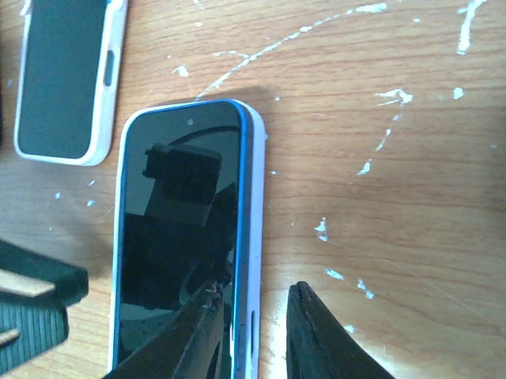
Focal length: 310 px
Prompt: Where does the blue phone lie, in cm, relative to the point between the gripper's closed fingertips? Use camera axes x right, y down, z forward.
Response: (-2.9, -2.1, 3.6)

